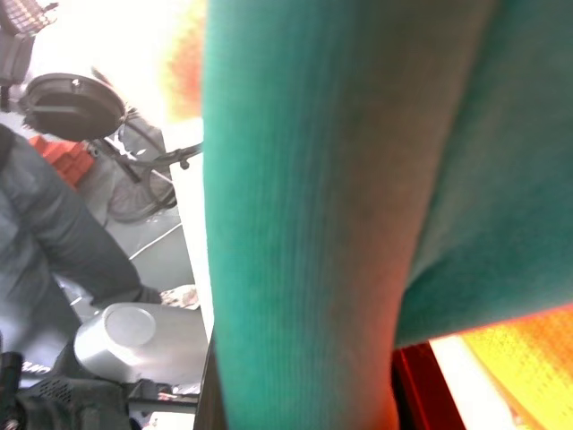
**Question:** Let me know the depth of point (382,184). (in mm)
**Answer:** About 65 mm.

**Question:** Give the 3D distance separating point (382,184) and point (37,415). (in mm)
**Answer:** About 337 mm.

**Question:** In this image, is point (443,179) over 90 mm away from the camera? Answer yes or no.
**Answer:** No.

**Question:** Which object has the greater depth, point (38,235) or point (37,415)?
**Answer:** Point (38,235).

